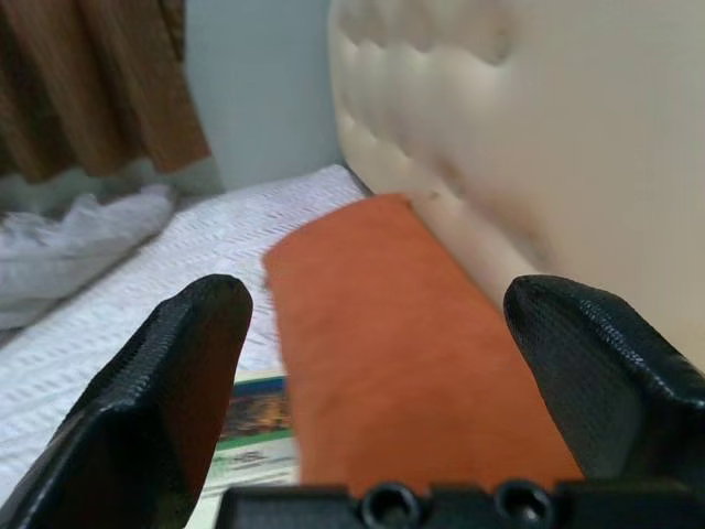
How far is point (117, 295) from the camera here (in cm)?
75.5

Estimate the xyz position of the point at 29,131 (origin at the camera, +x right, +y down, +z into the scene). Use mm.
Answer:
(-662, -264, 898)

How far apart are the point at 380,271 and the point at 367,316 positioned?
0.07m

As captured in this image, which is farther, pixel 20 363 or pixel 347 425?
pixel 20 363

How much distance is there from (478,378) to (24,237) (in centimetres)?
97.8

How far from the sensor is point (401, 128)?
64.3cm

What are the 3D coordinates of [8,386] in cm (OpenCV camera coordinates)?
(-45.6, 16.4, 58.2)

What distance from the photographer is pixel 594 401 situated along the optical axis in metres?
0.07

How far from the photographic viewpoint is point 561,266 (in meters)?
0.34

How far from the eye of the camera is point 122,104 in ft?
3.08

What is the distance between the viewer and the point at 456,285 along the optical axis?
43.6cm

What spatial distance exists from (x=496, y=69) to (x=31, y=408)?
64.0 centimetres

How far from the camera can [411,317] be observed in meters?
0.41

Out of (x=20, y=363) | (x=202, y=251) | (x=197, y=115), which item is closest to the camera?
(x=20, y=363)

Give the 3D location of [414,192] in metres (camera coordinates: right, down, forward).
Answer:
(0.086, -0.099, 0.638)

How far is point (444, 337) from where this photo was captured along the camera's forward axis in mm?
376

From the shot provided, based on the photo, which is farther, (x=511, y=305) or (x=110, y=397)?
(x=511, y=305)

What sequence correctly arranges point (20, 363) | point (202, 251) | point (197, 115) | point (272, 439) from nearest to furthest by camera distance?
point (272, 439)
point (20, 363)
point (202, 251)
point (197, 115)

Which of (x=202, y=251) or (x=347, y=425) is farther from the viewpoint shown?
(x=202, y=251)

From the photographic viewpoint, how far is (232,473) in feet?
1.40

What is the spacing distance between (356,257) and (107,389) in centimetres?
46.0

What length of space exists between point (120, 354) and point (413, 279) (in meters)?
0.40

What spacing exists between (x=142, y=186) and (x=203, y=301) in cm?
108.9
